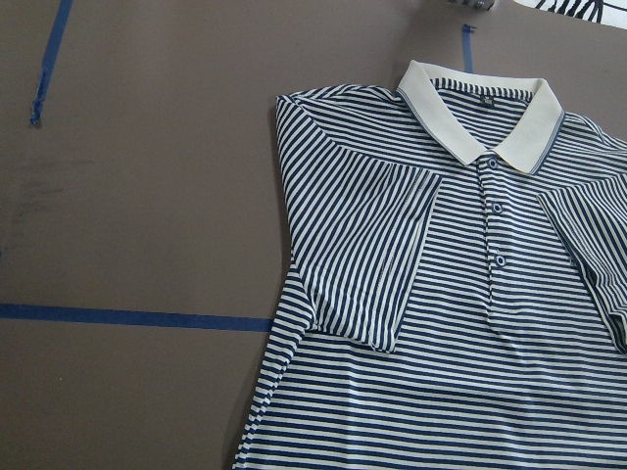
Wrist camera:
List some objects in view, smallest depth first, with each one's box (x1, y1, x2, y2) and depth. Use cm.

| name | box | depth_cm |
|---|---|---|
| blue tape | [0, 304, 272, 332] | 31.1 |
| striped polo shirt | [233, 62, 627, 470] | 38.5 |
| blue tape | [30, 0, 72, 126] | 39.4 |
| blue tape | [462, 24, 476, 73] | 51.1 |

